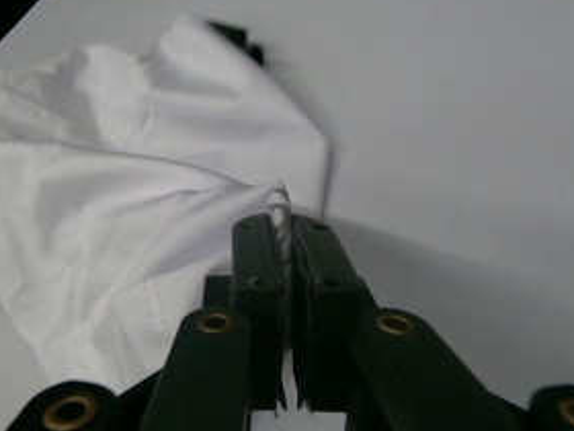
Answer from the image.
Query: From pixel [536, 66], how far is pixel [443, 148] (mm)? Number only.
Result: 56
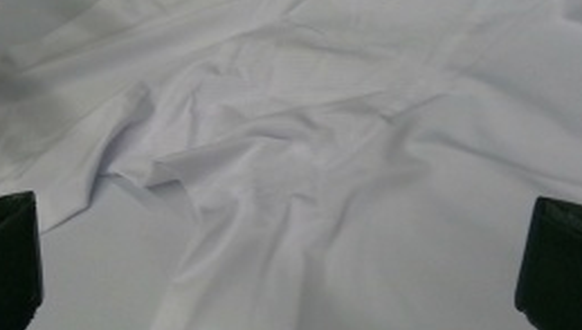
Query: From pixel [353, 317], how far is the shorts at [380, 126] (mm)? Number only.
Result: 94
